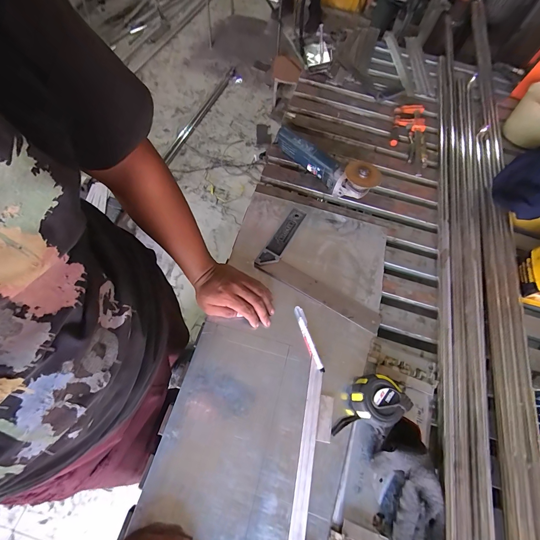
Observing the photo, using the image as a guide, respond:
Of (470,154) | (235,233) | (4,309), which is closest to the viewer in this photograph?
(4,309)

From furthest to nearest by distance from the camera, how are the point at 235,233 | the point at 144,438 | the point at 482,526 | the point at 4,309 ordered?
the point at 235,233
the point at 144,438
the point at 482,526
the point at 4,309

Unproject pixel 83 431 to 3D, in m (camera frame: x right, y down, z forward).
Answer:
(-0.205, 0.177, 0.297)

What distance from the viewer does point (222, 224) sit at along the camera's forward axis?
1.648 m

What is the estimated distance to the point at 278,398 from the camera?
0.497 metres

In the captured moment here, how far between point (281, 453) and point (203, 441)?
0.436 ft

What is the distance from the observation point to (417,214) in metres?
0.693

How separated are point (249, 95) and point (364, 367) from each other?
2234 millimetres

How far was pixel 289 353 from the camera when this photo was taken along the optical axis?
53.1cm

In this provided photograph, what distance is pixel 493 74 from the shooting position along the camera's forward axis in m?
0.941

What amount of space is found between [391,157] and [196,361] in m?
0.732

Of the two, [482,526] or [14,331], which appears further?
[482,526]

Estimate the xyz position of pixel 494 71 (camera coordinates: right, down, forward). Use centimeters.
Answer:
(78.0, -69.2, 94.3)

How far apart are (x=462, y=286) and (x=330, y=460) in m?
0.445

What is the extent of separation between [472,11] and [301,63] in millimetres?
1179

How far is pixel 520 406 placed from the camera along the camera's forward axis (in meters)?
0.505

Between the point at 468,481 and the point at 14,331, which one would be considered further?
the point at 468,481

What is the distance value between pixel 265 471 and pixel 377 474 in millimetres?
189

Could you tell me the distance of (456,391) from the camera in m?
0.505

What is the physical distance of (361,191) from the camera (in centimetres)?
62.1

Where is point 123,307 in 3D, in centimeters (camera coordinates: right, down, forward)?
(-17.7, 4.5, 32.8)

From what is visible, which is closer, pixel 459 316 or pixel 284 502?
pixel 284 502

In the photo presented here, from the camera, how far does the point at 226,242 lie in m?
1.648
